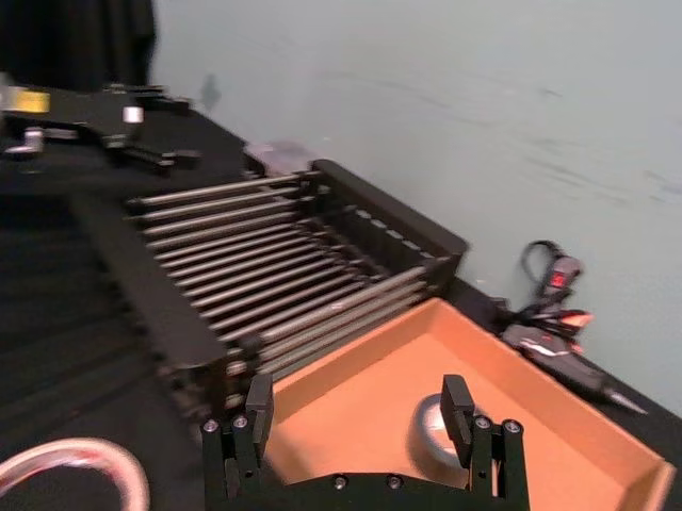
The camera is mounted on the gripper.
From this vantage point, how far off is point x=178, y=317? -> 24.2 centimetres.
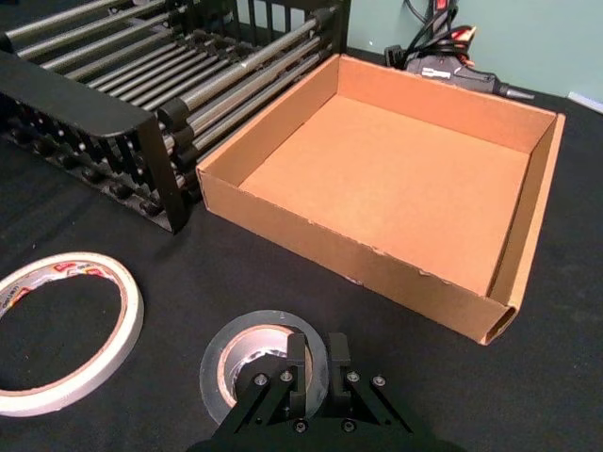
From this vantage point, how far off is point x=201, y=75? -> 37.8 centimetres.
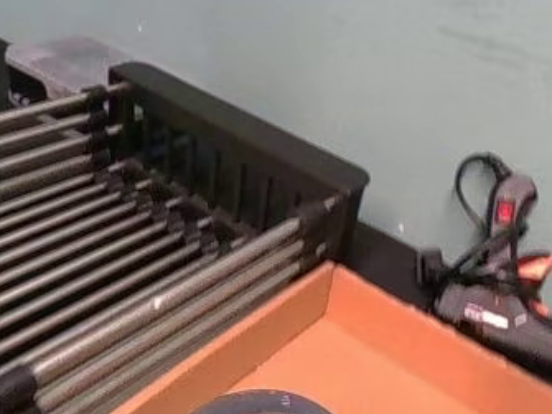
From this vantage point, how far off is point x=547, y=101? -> 37.6 centimetres.
